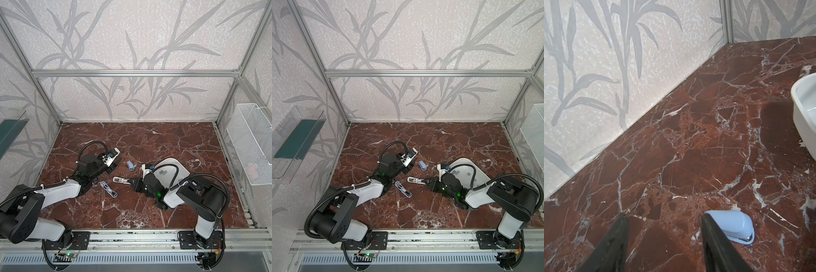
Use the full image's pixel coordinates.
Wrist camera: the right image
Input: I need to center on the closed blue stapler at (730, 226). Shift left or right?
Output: right
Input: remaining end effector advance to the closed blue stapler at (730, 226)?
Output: 56 millimetres
